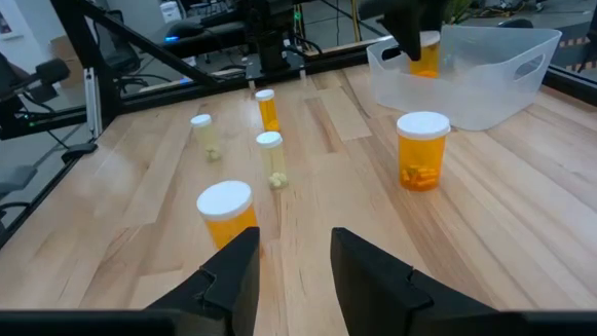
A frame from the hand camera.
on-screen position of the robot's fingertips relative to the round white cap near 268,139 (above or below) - below
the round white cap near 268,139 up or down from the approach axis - down
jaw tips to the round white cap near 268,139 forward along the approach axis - 24.5 centimeters
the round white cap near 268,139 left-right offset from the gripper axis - 1.2 centimeters to the left
